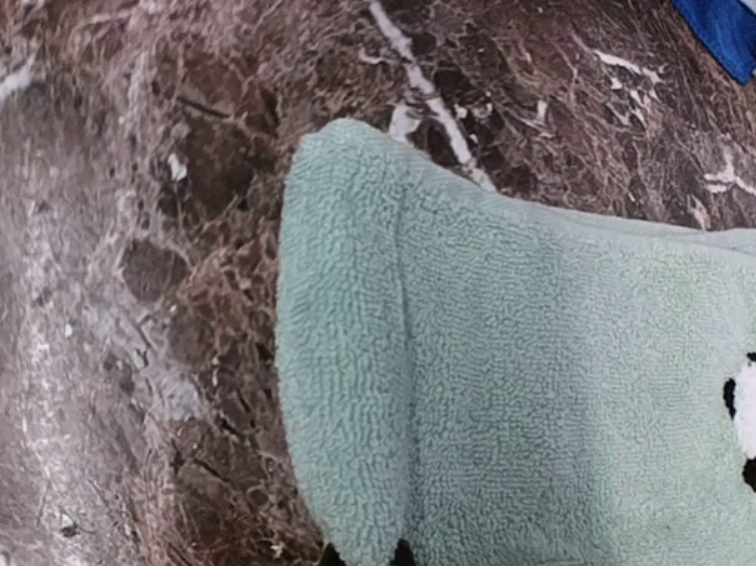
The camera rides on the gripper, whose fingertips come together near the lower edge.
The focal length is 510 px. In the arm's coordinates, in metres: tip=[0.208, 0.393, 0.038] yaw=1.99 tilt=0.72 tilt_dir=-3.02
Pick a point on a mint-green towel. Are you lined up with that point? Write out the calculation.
Mint-green towel: pixel (587, 406)
Spot straight below the gripper: (365, 562)
Gap right in the picture: about 0.064 m
Gap up in the picture: about 0.032 m
Picture right, in the arm's axes = (cos(yaw), sin(yaw)) = (cos(1.99), sin(1.99)) = (-0.407, 0.913)
Picture up, in the arm's axes = (-sin(yaw), cos(yaw)) = (-0.913, -0.407)
Move = gap right * picture right + gap up * picture up = 0.064 * (-0.407, 0.913) + 0.032 * (-0.913, -0.407) = (-0.055, 0.045) m
Goal = tip + move = (0.208, 0.393) + (-0.055, 0.045) = (0.153, 0.438) m
Distance to move = sqrt((-0.055)^2 + 0.045^2) = 0.071 m
Lined up (within 0.02 m)? 0.071 >= 0.02, so no
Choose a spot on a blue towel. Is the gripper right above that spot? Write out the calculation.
Blue towel: pixel (719, 18)
Spot straight below the gripper: (365, 562)
Gap right in the picture: about 0.208 m
Gap up in the picture: about 0.234 m
Picture right, in the arm's axes = (cos(yaw), sin(yaw)) = (cos(1.99), sin(1.99)) = (-0.407, 0.913)
Picture up, in the arm's axes = (-sin(yaw), cos(yaw)) = (-0.913, -0.407)
Move = gap right * picture right + gap up * picture up = 0.208 * (-0.407, 0.913) + 0.234 * (-0.913, -0.407) = (-0.298, 0.095) m
Goal = tip + move = (0.208, 0.393) + (-0.298, 0.095) = (-0.090, 0.488) m
Distance to move = sqrt((-0.298)^2 + 0.095^2) = 0.313 m
Lined up (within 0.02 m)? 0.313 >= 0.02, so no
